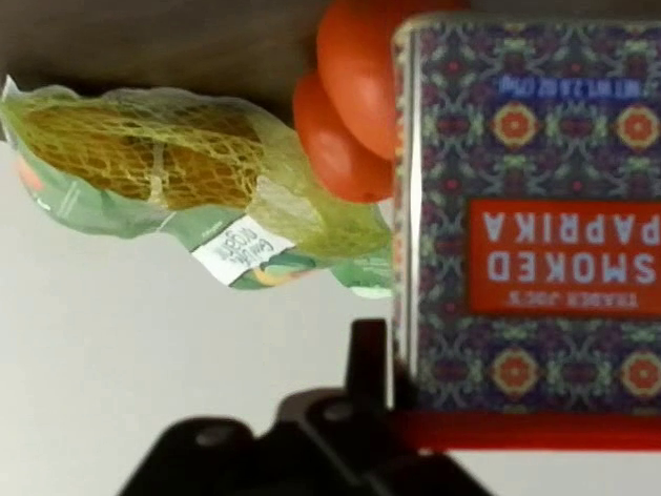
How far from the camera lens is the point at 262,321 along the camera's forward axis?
2.358 ft

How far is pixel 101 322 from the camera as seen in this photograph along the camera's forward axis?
2.673 feet

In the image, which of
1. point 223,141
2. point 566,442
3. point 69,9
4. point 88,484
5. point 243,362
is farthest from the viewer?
point 88,484

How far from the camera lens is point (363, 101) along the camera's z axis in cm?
24.9

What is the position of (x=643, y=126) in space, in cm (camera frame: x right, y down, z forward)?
(5.7, -2.2, 13.6)

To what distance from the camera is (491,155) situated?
13.8cm

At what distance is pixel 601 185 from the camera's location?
0.135 metres

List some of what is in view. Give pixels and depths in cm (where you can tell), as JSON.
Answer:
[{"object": "container", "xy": [567, 214], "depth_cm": 13.5}, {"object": "net bag", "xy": [151, 158]}]

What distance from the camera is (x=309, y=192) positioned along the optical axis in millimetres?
377

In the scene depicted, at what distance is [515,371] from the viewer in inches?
5.15

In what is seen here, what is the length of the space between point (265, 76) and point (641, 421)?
0.850 ft

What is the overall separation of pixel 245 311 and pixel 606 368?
2.010ft

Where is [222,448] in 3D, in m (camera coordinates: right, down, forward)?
(-0.015, 0.029, 0.111)

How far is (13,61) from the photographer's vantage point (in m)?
0.333

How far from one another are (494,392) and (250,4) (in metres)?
0.190

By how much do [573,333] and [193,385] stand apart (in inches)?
25.84

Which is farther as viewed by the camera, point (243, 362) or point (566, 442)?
point (243, 362)

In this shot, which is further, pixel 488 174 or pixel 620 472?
pixel 620 472
